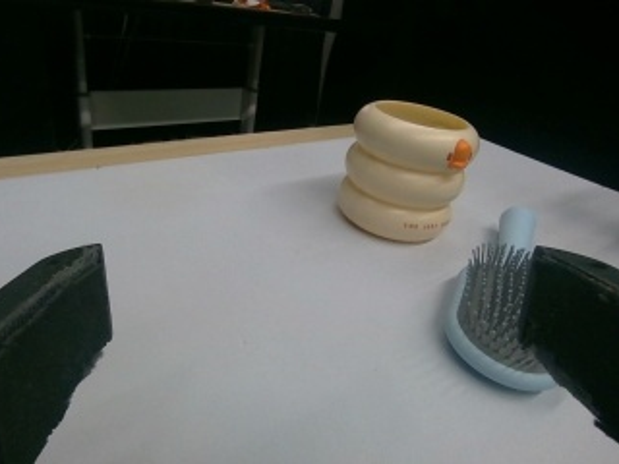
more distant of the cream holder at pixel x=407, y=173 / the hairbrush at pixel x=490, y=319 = the cream holder
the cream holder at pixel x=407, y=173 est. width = 9.8 cm
